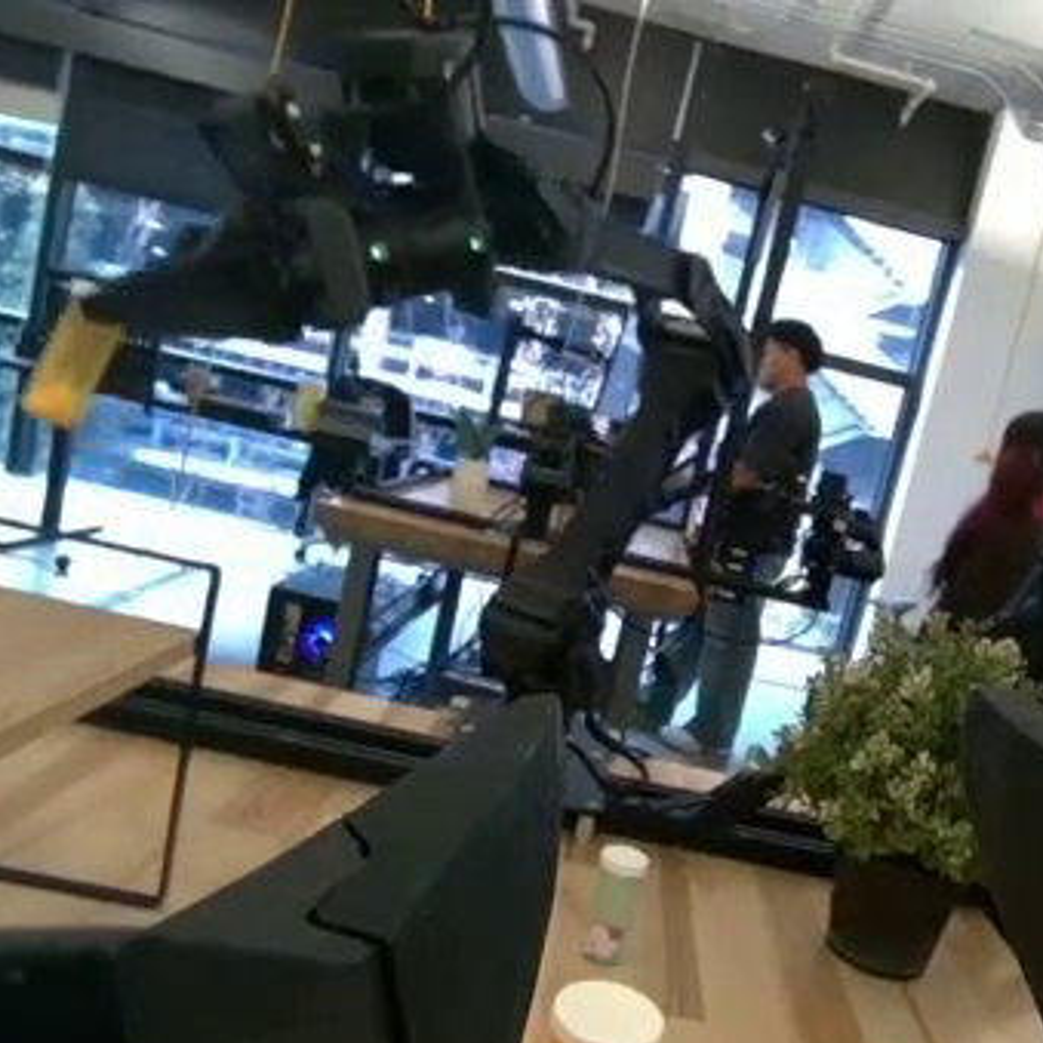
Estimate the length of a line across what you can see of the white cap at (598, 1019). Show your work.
Actual size: about 4.3 cm
Opposite edges: (556, 1005), (661, 1040)
Apparent size = sqrt((661 - 556)^2 + (1040 - 1005)^2) = 111 px
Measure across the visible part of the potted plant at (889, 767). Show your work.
Actual size: about 21.9 cm
Opposite edges: (829, 942), (941, 620)
Apparent size = sqrt((941 - 829)^2 + (942 - 620)^2) = 341 px
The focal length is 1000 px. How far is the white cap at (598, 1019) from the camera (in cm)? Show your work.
Distance = focal length * actual size / apparent size = 1000 * 4.3 / 111 = 38.7 cm
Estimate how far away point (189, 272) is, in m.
0.442
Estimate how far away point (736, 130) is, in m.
3.910
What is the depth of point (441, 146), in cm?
50.9
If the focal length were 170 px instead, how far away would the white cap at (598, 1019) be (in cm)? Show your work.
Distance = focal length * actual size / apparent size = 170 * 4.3 / 111 = 6.6 cm
